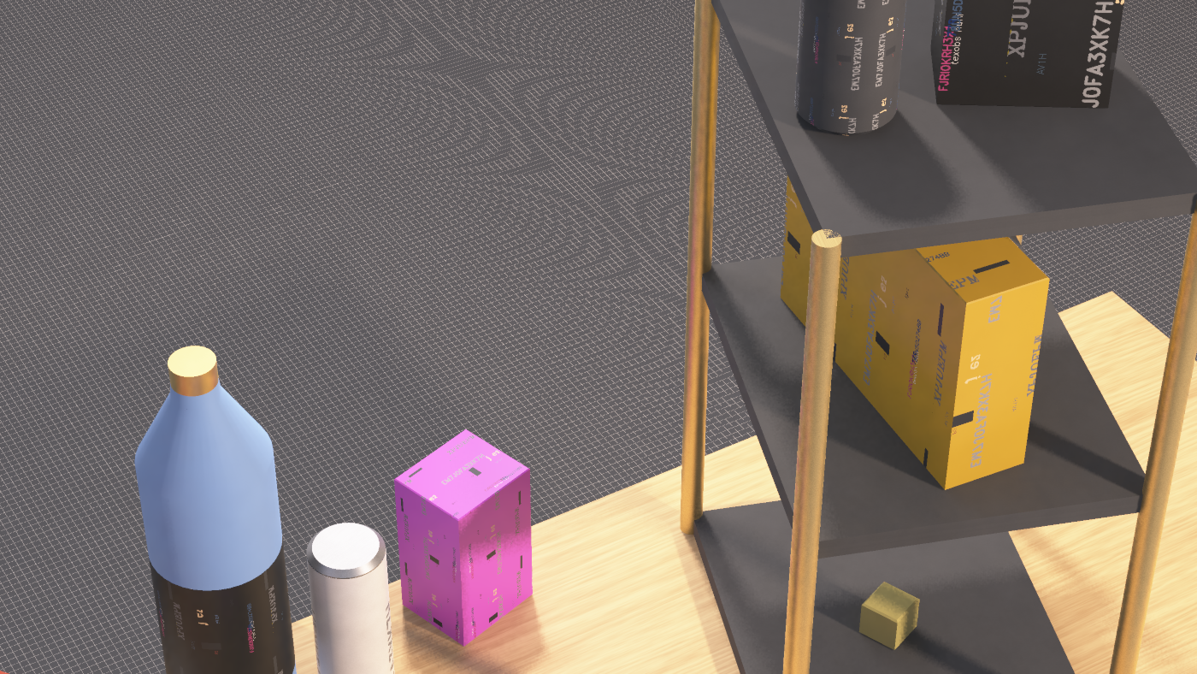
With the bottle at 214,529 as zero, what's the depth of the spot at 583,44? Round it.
~2.4 metres
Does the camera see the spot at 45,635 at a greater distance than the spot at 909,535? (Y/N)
Y
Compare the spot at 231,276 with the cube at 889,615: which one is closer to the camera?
The cube at 889,615
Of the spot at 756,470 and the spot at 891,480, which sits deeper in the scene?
The spot at 756,470
